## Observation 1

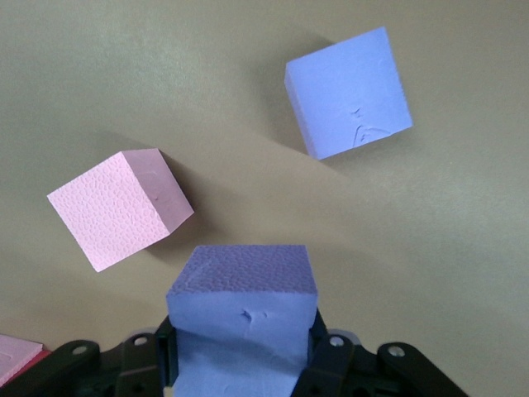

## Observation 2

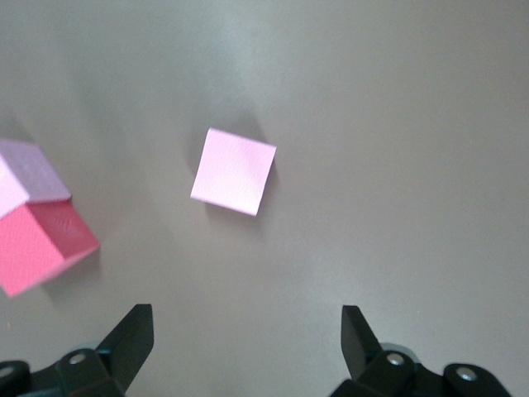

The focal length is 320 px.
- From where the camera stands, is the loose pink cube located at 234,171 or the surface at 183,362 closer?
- the loose pink cube located at 234,171
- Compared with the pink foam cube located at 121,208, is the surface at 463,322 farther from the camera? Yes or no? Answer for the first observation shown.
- yes
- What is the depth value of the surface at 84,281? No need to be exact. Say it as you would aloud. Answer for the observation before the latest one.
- eleven inches
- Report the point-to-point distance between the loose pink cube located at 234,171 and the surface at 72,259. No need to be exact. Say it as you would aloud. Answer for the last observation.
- seven inches
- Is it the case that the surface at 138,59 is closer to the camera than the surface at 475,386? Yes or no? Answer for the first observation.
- yes
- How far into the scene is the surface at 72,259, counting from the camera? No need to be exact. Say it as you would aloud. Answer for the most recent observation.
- twelve inches
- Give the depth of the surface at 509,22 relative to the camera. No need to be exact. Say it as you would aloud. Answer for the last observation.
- thirteen inches
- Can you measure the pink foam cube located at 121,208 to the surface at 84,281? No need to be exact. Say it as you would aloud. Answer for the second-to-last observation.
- five inches
